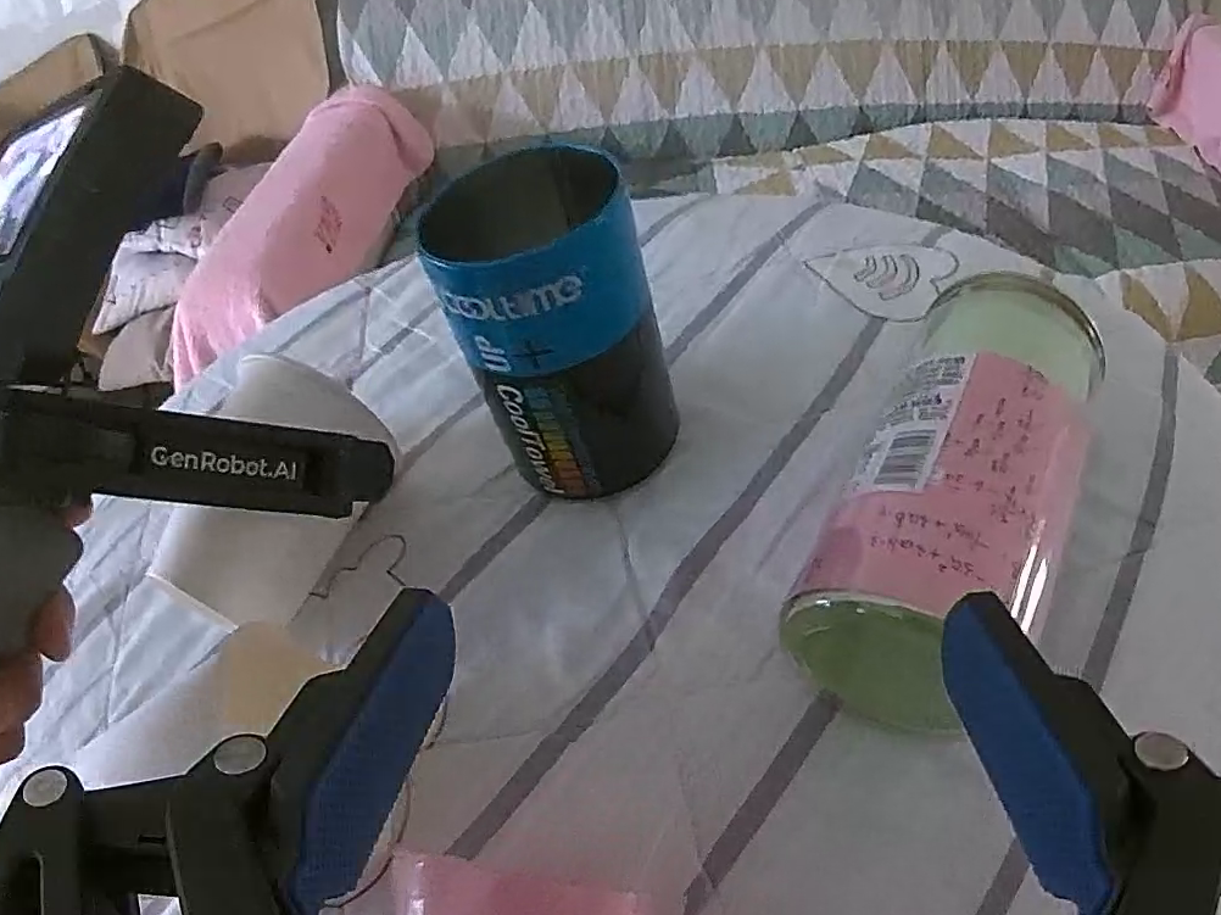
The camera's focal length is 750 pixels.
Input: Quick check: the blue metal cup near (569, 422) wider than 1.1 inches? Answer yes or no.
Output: yes
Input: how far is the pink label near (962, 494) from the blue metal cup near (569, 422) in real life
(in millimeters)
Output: approx. 122 millimeters
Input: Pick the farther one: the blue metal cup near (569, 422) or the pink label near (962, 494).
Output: the blue metal cup
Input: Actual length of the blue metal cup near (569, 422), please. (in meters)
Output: approx. 0.121 meters
